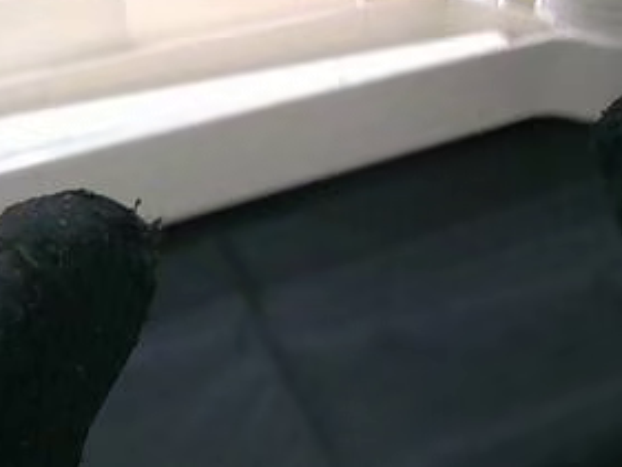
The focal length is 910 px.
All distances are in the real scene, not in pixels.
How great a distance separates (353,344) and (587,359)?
58 mm

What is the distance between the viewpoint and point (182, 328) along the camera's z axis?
0.23m

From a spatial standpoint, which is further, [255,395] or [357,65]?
[357,65]

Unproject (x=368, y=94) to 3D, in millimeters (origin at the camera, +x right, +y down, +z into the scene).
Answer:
(17, -41, 259)

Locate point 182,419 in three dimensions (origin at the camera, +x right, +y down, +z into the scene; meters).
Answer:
(-0.029, 0.042, 0.212)

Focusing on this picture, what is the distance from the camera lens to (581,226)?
25.8 cm

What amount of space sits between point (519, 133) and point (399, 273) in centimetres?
7.7

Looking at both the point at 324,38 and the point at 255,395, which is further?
the point at 324,38

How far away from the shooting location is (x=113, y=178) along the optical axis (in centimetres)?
23.8

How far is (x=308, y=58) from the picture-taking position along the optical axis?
289 millimetres

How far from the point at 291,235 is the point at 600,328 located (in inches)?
3.44

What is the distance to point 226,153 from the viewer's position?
0.817 feet

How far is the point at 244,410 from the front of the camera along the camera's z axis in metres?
0.21

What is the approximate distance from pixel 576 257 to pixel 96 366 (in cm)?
18.4

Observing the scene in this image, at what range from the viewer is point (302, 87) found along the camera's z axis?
259mm

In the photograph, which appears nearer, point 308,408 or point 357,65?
point 308,408

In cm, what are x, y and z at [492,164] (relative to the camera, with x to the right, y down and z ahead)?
(5.7, -2.1, 27.9)

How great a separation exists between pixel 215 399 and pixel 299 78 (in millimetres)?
101

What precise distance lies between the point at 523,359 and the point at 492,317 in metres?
0.01

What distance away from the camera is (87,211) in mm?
92

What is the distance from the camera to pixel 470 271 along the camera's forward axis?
0.24 m
